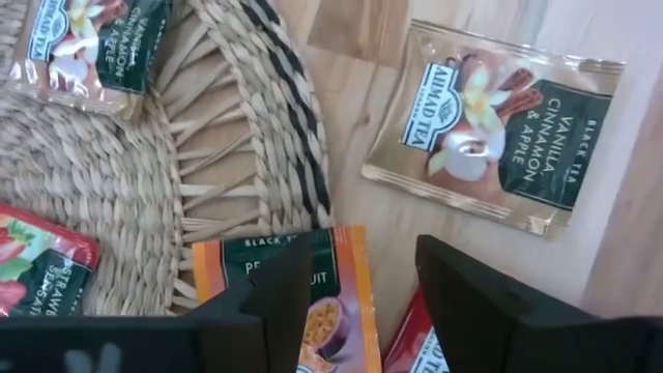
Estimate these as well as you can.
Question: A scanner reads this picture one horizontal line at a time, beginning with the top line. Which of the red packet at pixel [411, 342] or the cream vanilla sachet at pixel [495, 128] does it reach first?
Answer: the cream vanilla sachet

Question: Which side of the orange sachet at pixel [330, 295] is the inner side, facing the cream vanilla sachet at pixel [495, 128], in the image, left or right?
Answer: right

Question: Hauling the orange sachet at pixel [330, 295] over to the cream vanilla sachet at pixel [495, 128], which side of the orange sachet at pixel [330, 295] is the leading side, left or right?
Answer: right

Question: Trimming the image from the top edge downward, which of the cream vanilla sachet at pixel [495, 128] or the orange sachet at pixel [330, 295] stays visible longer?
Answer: the orange sachet

